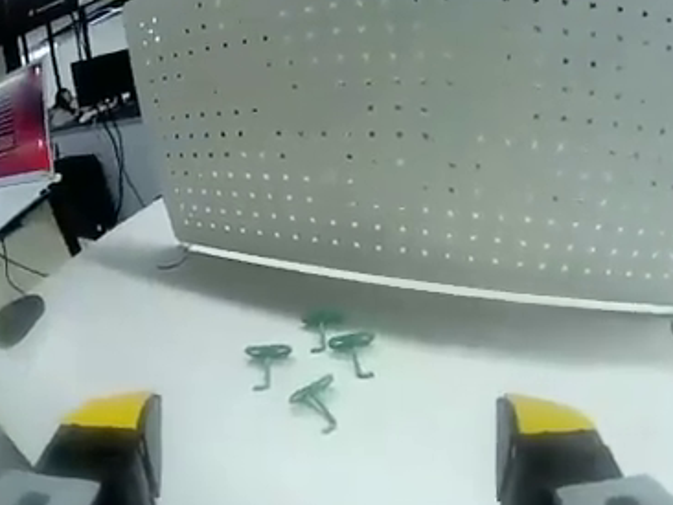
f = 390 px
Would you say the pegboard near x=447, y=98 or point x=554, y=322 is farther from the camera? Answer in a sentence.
Point x=554, y=322 is further.
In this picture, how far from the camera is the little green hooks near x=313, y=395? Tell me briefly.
Looks like 32.9 cm.
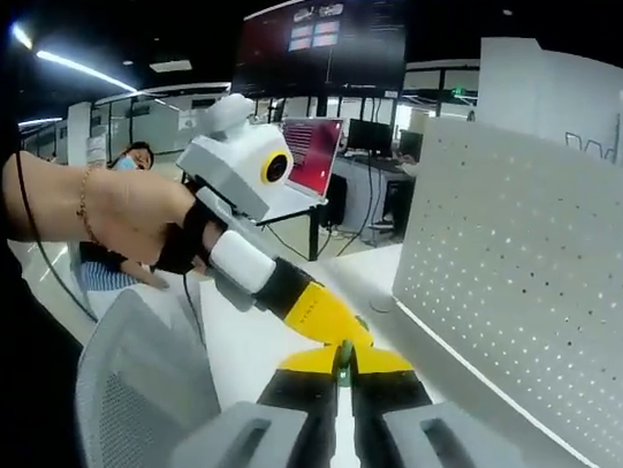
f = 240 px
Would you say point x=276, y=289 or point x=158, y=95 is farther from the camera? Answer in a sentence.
Point x=158, y=95 is further.
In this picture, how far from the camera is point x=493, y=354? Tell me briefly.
Looks like 26.3 cm.
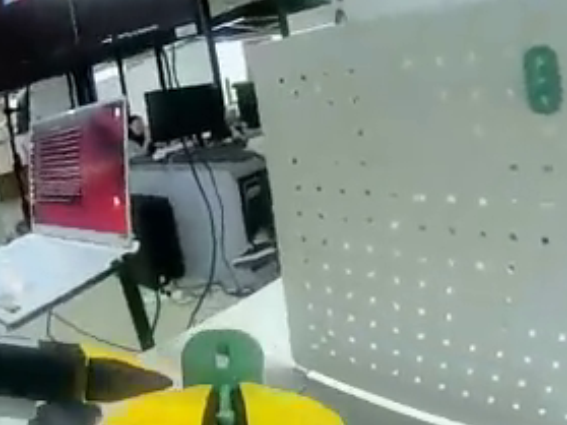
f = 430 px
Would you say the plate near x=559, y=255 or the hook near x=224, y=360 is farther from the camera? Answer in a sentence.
The plate is further.
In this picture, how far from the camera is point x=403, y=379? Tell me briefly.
Looks like 39.6 cm.
